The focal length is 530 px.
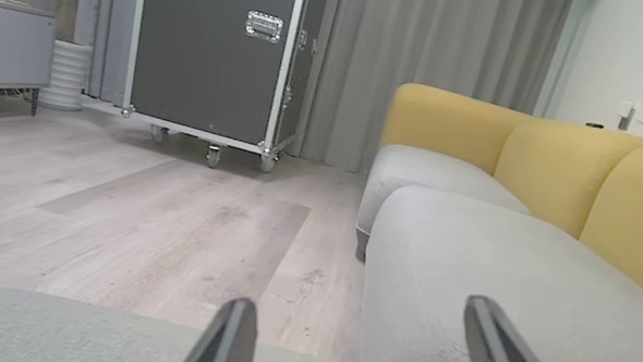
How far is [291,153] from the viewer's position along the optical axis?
3691mm

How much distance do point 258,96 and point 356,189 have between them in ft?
2.685

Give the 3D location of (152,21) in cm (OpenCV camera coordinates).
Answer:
(-74.9, -69.9, 257.7)

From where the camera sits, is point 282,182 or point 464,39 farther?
point 464,39

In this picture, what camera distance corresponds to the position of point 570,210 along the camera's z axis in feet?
5.475

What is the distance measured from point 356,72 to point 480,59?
796 mm

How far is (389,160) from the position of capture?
2114mm

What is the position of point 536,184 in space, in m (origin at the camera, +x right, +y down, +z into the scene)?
(0.838, 0.014, 2.049)

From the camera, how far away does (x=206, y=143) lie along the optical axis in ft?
10.157

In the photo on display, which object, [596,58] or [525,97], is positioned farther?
[525,97]

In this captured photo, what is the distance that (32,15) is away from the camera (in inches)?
100.22

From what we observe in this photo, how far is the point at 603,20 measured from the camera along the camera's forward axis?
286.0cm

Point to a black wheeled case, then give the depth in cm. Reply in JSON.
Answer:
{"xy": [226, 9], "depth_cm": 254.2}

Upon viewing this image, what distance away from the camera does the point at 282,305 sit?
134.9 centimetres

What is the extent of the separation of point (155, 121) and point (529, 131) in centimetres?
172.8

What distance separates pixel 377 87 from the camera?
11.861 ft

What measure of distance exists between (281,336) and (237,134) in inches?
61.97

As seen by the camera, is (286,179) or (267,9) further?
(286,179)
